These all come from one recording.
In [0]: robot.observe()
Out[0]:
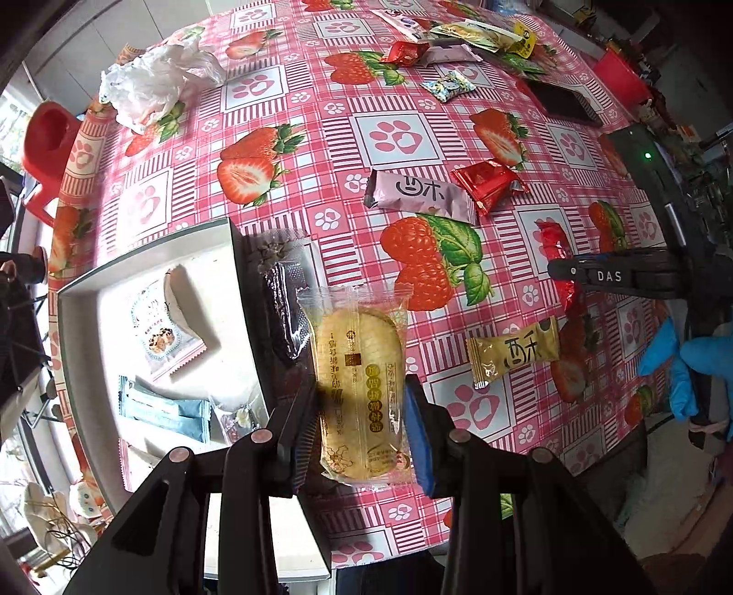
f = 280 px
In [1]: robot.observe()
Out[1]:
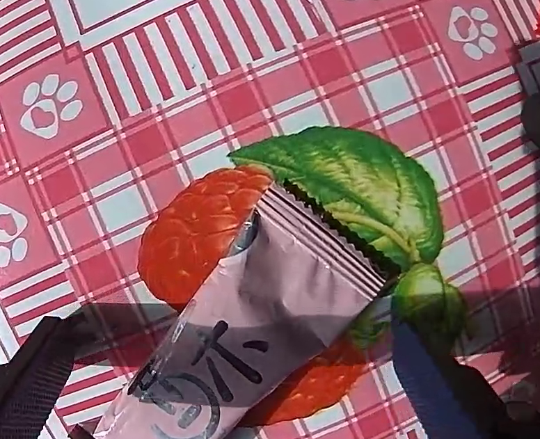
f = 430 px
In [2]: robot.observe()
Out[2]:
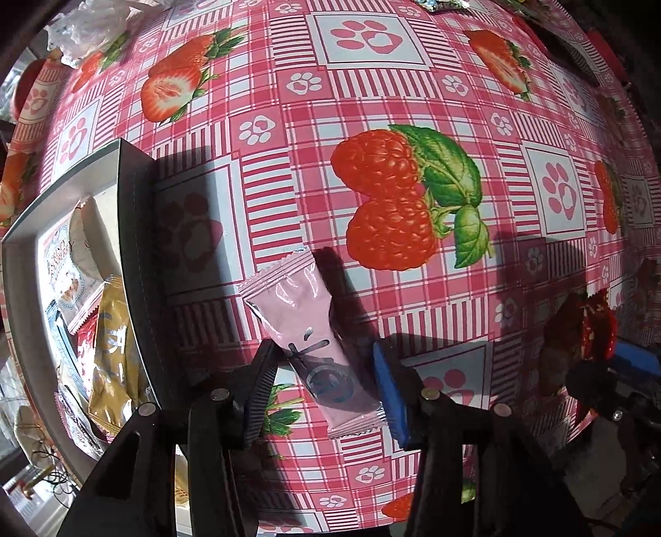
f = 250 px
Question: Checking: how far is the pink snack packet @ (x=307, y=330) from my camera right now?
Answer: Along the camera's viewing axis, the pink snack packet @ (x=307, y=330) is 106 mm out.

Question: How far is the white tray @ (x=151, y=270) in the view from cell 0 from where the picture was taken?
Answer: Along the camera's viewing axis, the white tray @ (x=151, y=270) in the view from cell 0 is 190 mm out.

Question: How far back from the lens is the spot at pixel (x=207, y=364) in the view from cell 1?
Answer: The range from the camera to the spot at pixel (x=207, y=364) in the view from cell 1 is 100 mm.

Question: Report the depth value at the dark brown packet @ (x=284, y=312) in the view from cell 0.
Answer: The image puts the dark brown packet @ (x=284, y=312) in the view from cell 0 at a depth of 181 mm.

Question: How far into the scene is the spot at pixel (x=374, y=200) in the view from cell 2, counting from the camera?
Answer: The camera is separated from the spot at pixel (x=374, y=200) in the view from cell 2 by 117 mm.

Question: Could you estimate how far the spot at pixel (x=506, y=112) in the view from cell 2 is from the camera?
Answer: The spot at pixel (x=506, y=112) in the view from cell 2 is at a depth of 112 mm.

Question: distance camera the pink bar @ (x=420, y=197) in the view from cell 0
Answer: The pink bar @ (x=420, y=197) in the view from cell 0 lies at roughly 197 mm from the camera.

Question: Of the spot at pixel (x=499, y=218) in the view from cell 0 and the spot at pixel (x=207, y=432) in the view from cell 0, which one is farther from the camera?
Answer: Of the spot at pixel (x=207, y=432) in the view from cell 0 and the spot at pixel (x=499, y=218) in the view from cell 0, the one farther from the camera is the spot at pixel (x=499, y=218) in the view from cell 0.

